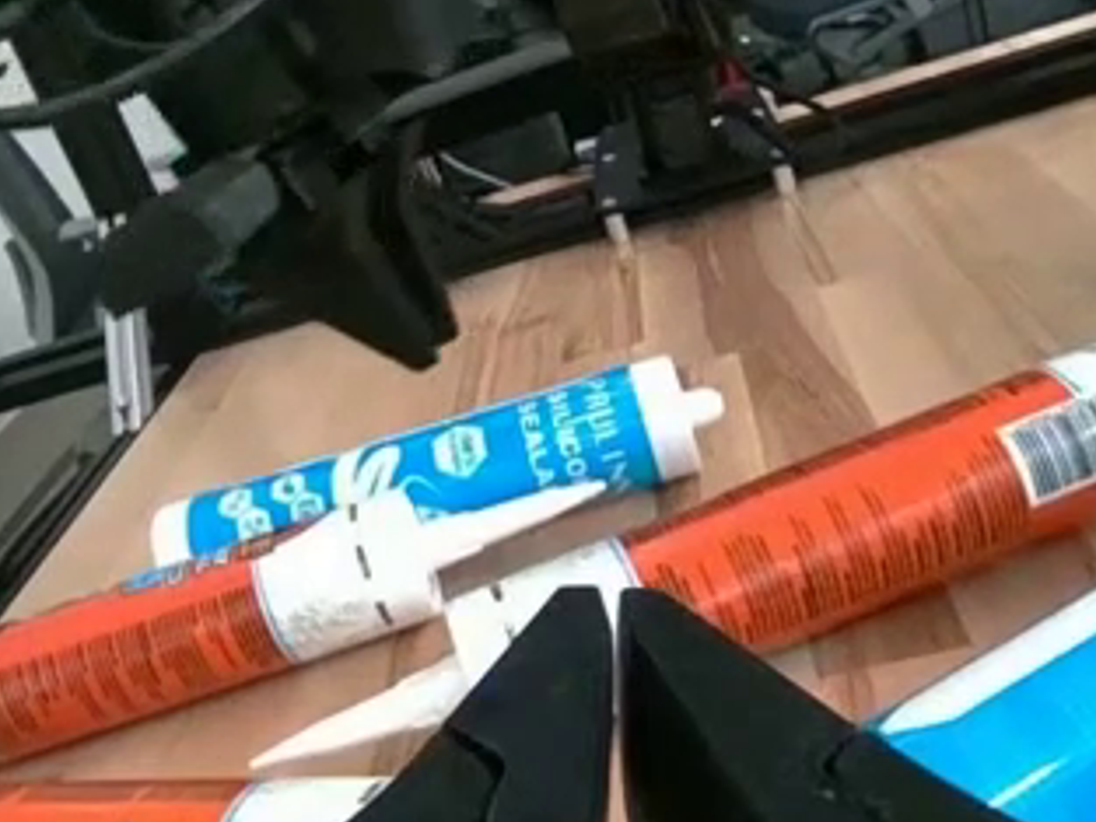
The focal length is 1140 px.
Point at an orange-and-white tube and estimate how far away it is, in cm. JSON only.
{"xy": [152, 645], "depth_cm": 40.8}
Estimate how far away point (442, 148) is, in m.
1.17
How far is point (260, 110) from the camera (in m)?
0.35
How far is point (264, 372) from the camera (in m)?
0.75
